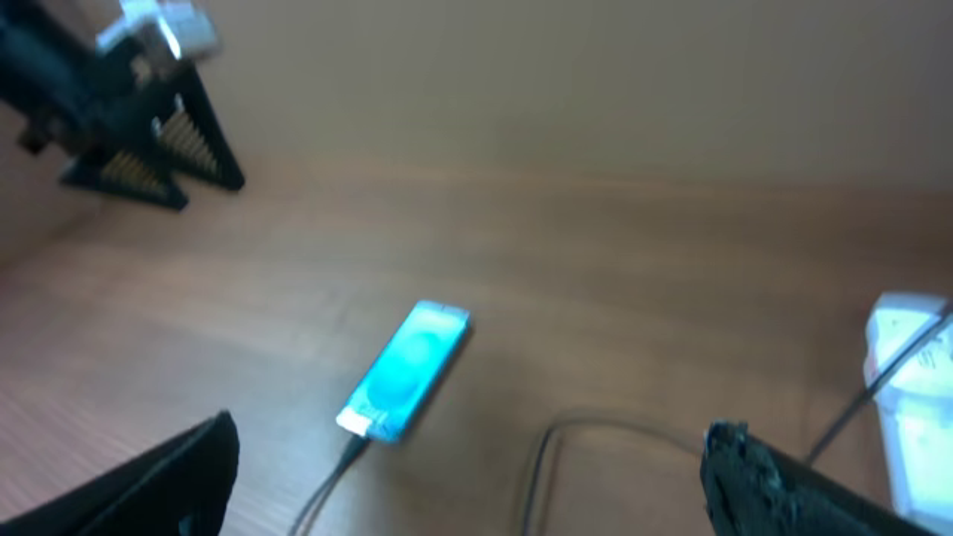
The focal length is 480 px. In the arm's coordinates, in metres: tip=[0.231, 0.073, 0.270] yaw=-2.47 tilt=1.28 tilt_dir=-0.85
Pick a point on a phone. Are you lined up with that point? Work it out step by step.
Phone: at (392, 392)
Spot straight below the gripper: below the picture
Error right in the picture: about -0.120 m
Error up in the picture: about 0.208 m
Picture right, in the arm's axes = (cos(yaw), sin(yaw)) = (cos(-2.47), sin(-2.47)) = (-0.783, -0.622)
Picture up, in the arm's axes = (-sin(yaw), cos(yaw)) = (0.622, -0.783)
Move = error right * picture right + error up * picture up = -0.120 * (-0.783, -0.622) + 0.208 * (0.622, -0.783) = (0.223, -0.088) m
New position = tip + move = (0.231, 0.073) + (0.223, -0.088) = (0.454, -0.015) m
Distance to move = sqrt(0.223^2 + (-0.088)^2) = 0.240 m
Lined up (within 0.02 m)? 0.240 >= 0.02, so no
